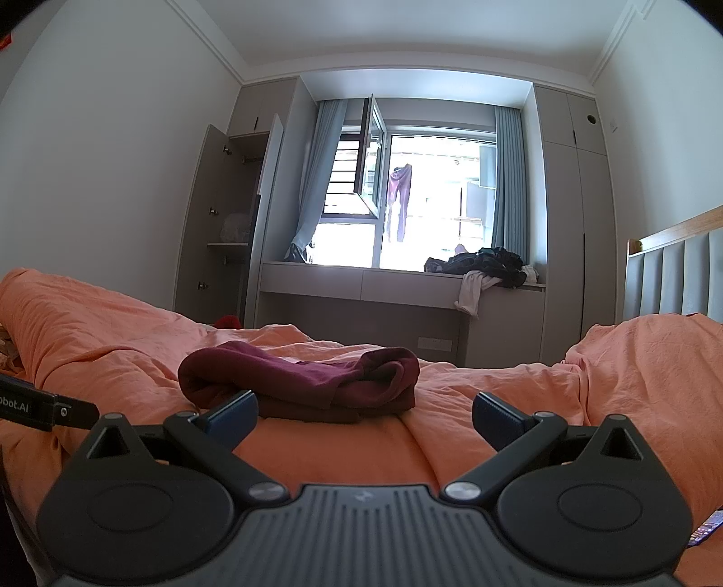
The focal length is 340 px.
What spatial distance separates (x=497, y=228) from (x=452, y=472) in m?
2.448

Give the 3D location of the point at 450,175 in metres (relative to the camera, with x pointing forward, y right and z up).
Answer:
(2.865, 0.782, 1.326)

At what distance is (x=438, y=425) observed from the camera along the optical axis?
334mm

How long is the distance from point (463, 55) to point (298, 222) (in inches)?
75.53

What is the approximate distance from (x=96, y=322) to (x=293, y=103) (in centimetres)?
233.3

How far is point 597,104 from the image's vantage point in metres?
1.753

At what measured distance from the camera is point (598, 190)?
69.85 inches

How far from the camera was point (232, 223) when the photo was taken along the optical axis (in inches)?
93.06

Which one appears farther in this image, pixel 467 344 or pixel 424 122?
pixel 424 122

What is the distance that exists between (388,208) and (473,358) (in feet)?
5.059

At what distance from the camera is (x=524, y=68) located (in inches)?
72.29

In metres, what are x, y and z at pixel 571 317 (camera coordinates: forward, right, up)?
(1.804, 1.271, 0.004)

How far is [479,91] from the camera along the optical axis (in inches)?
84.79

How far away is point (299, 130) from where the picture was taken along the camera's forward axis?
7.813ft

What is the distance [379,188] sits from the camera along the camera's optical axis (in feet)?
8.769

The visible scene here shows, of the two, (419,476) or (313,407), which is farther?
(313,407)

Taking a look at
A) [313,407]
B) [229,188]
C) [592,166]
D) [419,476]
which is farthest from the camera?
[229,188]

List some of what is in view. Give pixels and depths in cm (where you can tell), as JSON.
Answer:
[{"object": "grey headboard", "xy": [669, 275]}, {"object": "open wardrobe", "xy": [225, 225], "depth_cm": 236.4}, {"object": "window bench", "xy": [406, 289]}]
